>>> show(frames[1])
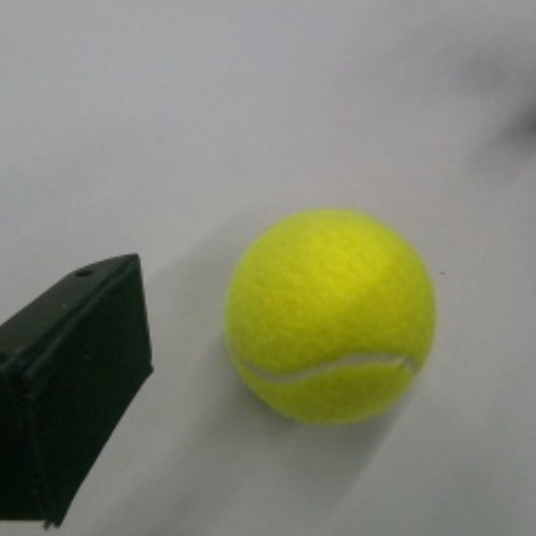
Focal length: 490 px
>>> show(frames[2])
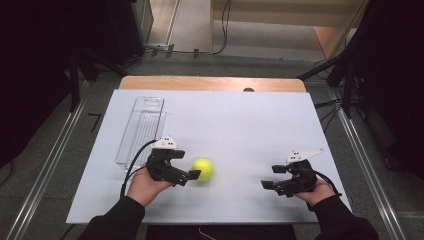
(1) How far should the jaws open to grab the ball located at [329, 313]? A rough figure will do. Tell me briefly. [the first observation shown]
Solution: The ball located at [329, 313] has a width of 2 inches.
